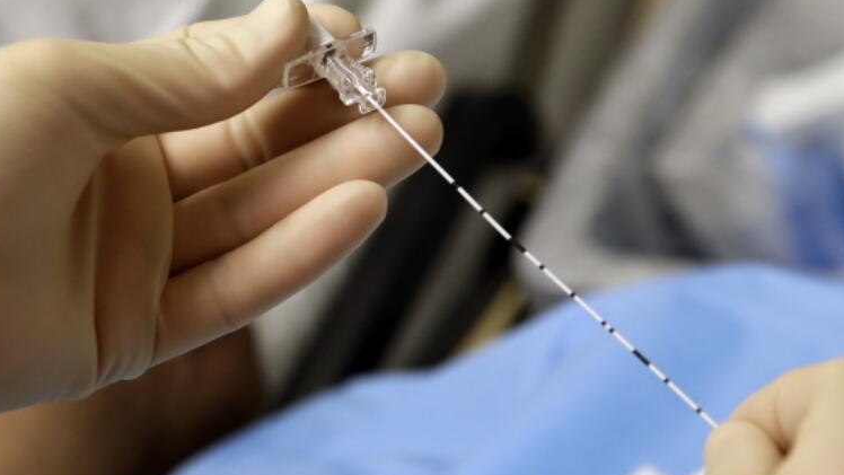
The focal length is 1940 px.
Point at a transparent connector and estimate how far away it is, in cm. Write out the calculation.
Location: (340, 68)
Endpoints: (291, 60), (384, 89)
Span in the image = sqrt((384 - 291)^2 + (89 - 60)^2) = 97 px
True span ≈ 2.6 cm
Depth = focal length * true span / span in the image = 1940 * 2.6 / 97 = 52.0 cm
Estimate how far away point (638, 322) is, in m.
0.674
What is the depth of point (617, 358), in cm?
64.6
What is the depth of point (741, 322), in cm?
66.5
